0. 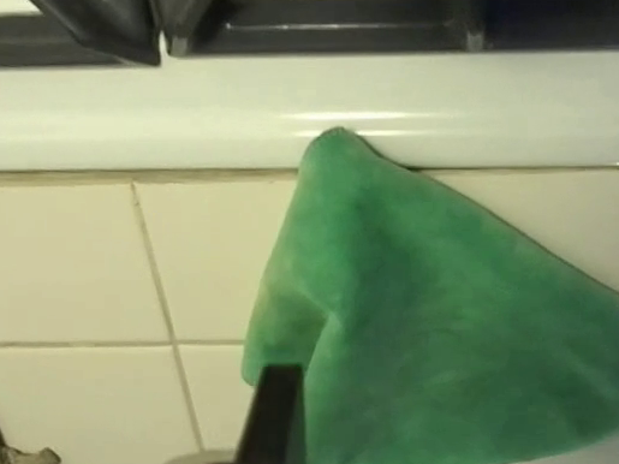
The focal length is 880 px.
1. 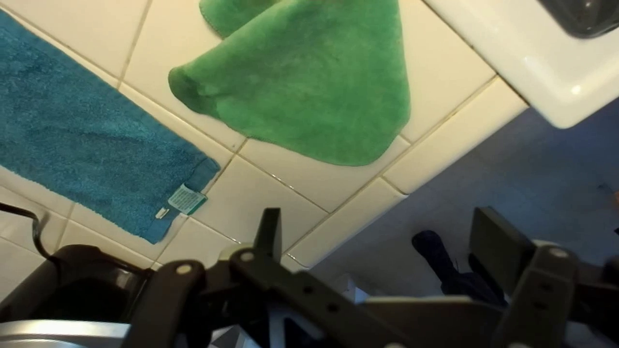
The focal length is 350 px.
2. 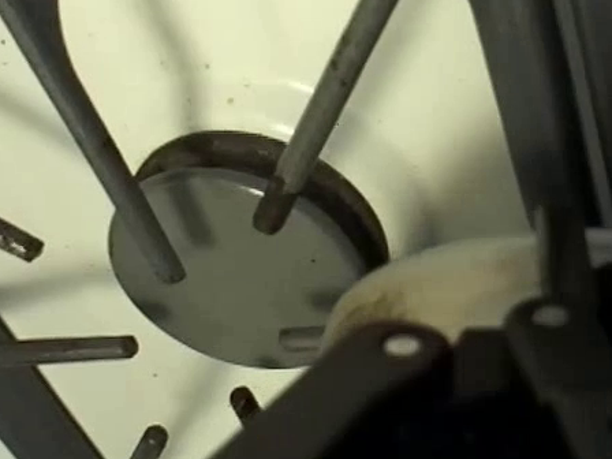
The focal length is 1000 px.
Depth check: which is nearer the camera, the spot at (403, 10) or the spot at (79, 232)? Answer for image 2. Looks like the spot at (403, 10).
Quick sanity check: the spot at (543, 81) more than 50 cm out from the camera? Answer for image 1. No.
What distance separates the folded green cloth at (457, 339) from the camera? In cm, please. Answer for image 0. The camera is 36.6 cm from the folded green cloth at (457, 339).
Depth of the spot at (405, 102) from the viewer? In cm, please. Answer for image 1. 26.7 cm.
